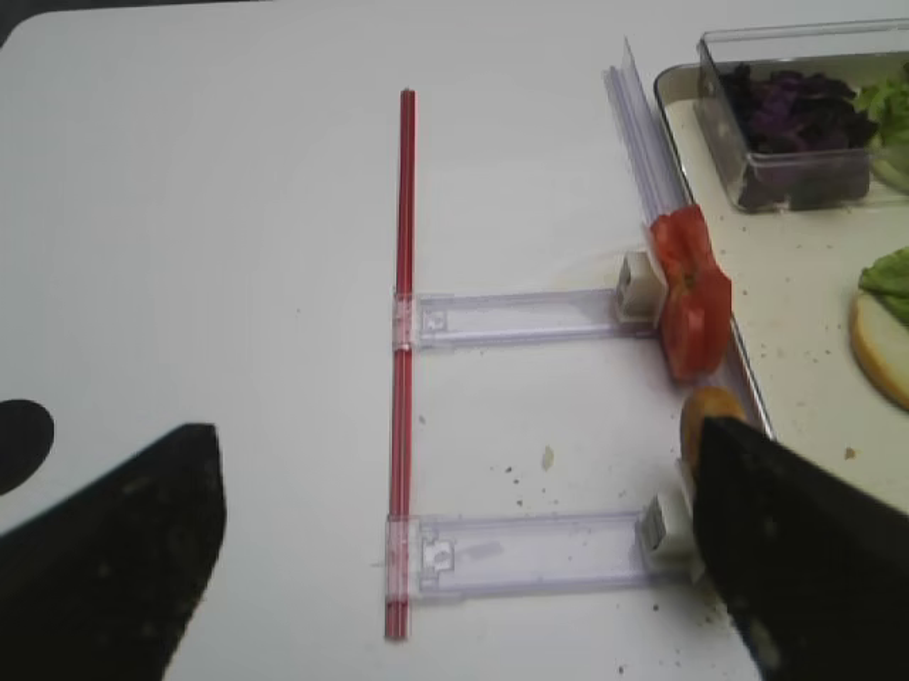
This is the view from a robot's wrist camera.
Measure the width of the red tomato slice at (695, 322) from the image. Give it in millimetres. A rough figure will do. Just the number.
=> 31
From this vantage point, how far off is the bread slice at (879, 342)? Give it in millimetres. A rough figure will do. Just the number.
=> 379
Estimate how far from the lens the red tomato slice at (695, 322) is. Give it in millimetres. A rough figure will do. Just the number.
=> 351
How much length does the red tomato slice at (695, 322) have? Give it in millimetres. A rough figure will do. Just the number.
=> 90
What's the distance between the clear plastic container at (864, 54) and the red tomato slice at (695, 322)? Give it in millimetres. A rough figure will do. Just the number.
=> 296
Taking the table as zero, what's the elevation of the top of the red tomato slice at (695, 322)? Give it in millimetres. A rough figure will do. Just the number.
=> 67
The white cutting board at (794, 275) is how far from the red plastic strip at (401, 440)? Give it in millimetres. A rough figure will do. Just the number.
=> 258
